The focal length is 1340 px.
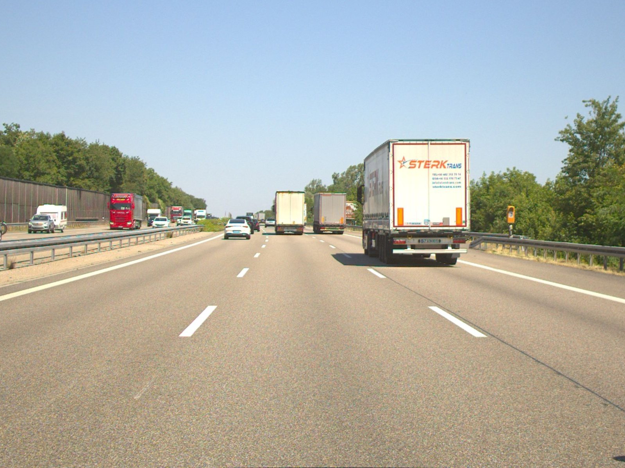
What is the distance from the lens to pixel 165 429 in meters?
9.60

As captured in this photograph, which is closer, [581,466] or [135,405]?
[581,466]

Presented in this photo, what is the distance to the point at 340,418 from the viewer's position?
10085 mm

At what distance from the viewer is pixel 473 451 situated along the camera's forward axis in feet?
28.4

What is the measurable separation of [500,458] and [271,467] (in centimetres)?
146

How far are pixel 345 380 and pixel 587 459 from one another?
4229 millimetres

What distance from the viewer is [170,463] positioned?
26.9ft

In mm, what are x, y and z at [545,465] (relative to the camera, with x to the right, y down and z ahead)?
(1435, 1414, 8224)

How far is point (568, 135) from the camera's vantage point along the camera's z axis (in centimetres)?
6298

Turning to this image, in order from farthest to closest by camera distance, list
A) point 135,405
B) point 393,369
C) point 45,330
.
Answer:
point 45,330 → point 393,369 → point 135,405

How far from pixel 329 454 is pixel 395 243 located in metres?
38.7

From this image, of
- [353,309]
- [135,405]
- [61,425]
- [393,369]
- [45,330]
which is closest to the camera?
[61,425]

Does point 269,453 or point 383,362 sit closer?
point 269,453

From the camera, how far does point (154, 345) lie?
15.7 meters

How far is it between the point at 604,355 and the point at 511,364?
164cm

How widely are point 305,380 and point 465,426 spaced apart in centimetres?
287

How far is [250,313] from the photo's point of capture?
20553mm

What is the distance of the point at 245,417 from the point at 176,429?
27.2 inches

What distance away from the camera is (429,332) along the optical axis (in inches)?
700

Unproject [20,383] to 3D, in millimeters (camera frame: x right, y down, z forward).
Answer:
(-2629, 1342, 12084)

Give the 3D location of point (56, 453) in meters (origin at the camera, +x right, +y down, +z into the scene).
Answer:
(-1.62, 1.39, 8.50)

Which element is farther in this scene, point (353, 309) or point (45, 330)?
point (353, 309)

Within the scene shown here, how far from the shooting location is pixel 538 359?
14467mm
